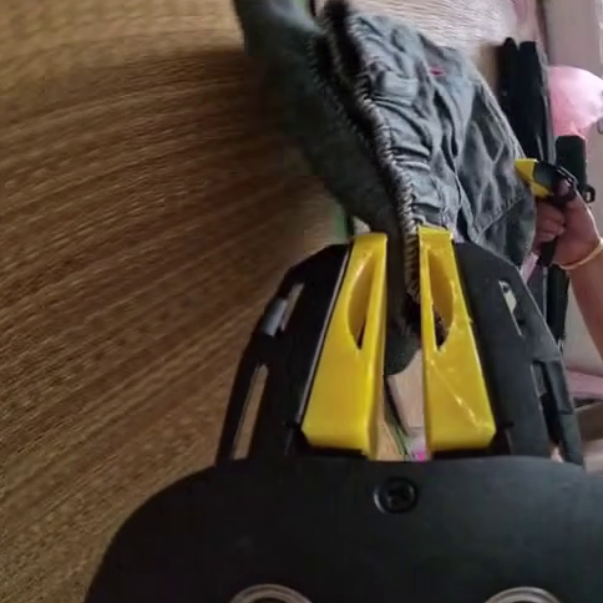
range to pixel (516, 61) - 583 mm
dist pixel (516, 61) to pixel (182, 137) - 821 mm
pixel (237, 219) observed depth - 231 mm
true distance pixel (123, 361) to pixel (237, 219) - 111 mm
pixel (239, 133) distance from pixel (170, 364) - 150 mm
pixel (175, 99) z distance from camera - 181 mm
